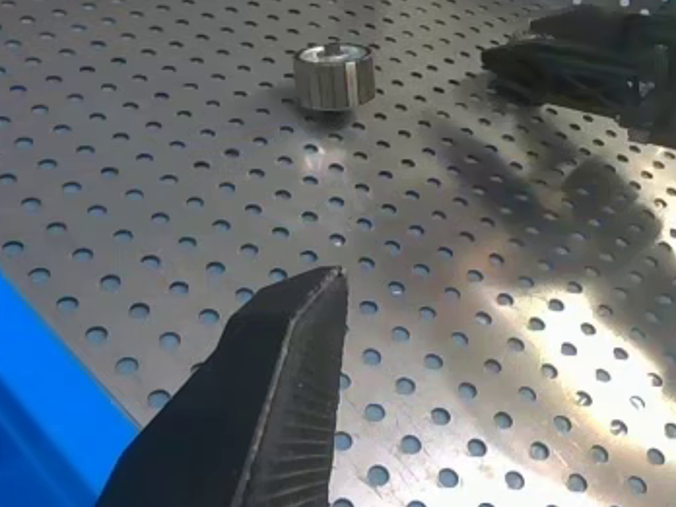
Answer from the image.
Input: How far is point (187, 309) from me, looking through this camera? Tell me briefly.
Output: About 24.9cm.
Input: Could you estimate how far point (655, 274) is from the camera? Tell me briefly.
Output: Looks like 30.4cm.
Input: If I'm looking through this camera, how far away is point (181, 4)? Tell me briefly.
Output: Estimated at 38.8cm.
Input: nearer the camera? point (12, 447) or point (525, 385)
Answer in a sentence.
Output: It's point (12, 447).
Input: Determine the distance from point (655, 274) to point (187, 309). Tell me briefly.
Output: Estimated: 18.7cm.
Input: What distance is point (30, 371) from the camera at? Answer in a sentence.
Output: That's 16.0cm.
